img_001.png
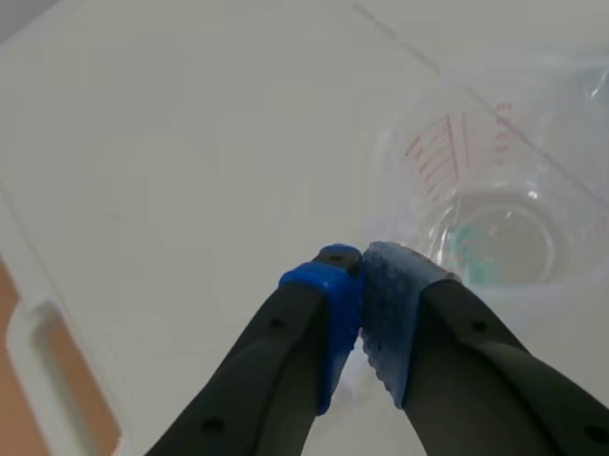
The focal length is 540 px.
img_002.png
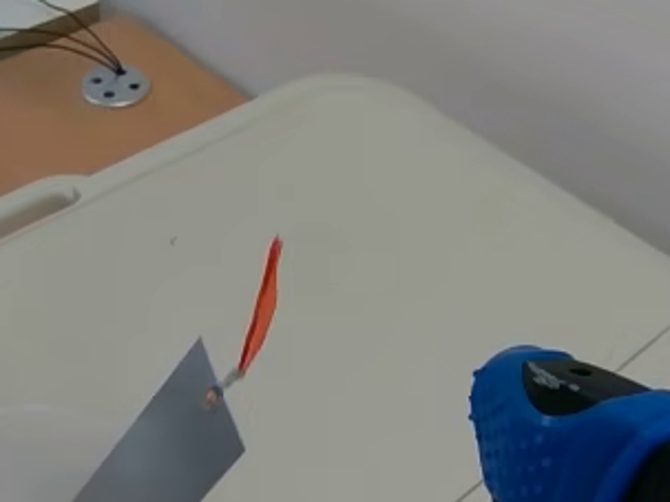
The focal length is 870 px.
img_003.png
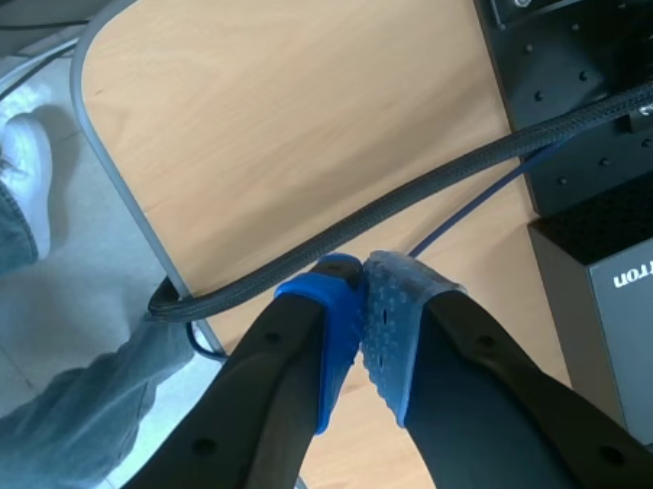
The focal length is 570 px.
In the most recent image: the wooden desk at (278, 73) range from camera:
340 millimetres
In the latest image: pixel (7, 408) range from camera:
1176 millimetres
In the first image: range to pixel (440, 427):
87 millimetres
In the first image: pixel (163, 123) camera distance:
350 millimetres
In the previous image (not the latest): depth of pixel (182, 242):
462 millimetres
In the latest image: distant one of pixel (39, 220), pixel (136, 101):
Pixel (39, 220)
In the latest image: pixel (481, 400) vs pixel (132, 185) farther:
Pixel (132, 185)
